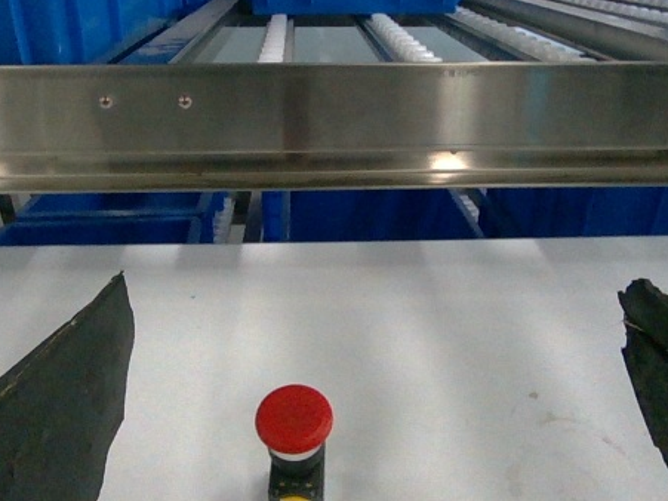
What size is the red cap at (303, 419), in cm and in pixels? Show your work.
Physical span ≈ 3.7 cm
Opposite edges: (255, 419), (332, 419)
Apparent span = 332 − 255 = 77 px
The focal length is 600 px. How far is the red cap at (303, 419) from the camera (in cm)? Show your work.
Depth = focal length × physical span / apparent span = 600 × 3.7 / 77 = 28.8 cm
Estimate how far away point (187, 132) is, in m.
0.434
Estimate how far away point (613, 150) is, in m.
0.466
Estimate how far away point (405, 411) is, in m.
0.385
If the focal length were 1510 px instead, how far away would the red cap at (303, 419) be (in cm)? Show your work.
Depth = focal length × physical span / apparent span = 1510 × 3.7 / 77 = 72.6 cm
